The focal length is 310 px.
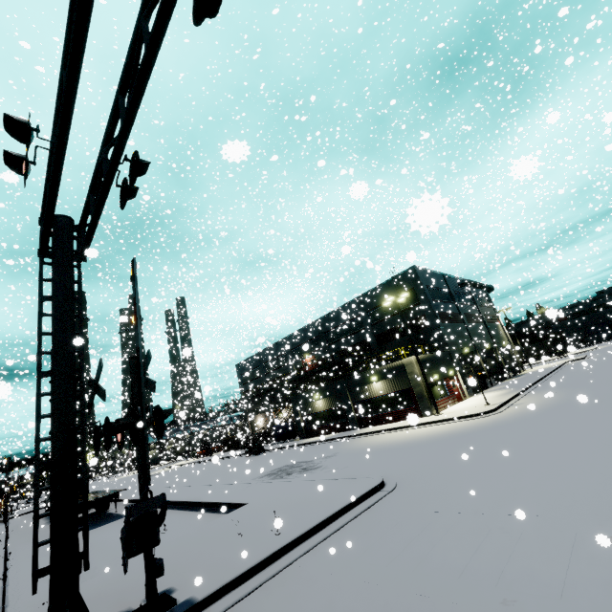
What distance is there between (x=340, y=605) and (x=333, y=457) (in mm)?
15114

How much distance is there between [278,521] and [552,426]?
44.1 ft

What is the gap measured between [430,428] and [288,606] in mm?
17113

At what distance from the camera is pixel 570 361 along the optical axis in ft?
127

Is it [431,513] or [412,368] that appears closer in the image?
[431,513]

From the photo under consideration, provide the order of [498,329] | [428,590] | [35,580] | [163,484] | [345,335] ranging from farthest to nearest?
[498,329], [345,335], [163,484], [35,580], [428,590]

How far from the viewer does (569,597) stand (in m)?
4.04

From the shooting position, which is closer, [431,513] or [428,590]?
[428,590]

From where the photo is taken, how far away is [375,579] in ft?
18.4

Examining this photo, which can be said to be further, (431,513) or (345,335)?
(345,335)

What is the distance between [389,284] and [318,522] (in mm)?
31597

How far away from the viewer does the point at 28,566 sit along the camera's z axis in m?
12.9

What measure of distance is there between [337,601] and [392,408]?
78.3 feet

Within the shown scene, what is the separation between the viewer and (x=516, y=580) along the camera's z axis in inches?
180

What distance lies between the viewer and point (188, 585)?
6734mm

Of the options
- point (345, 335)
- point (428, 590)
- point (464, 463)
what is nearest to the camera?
point (428, 590)

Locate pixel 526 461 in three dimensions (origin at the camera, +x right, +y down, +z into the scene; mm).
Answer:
(6787, 4785, 9422)

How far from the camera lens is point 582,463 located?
8148 millimetres

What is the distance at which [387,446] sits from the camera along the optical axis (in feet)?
59.7

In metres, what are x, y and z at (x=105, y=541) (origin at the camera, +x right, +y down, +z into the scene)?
(-9.70, 11.41, 14.81)

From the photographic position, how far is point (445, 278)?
4003 cm

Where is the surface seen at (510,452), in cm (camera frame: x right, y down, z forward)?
(714, 513, 1070)

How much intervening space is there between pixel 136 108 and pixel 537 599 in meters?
9.22
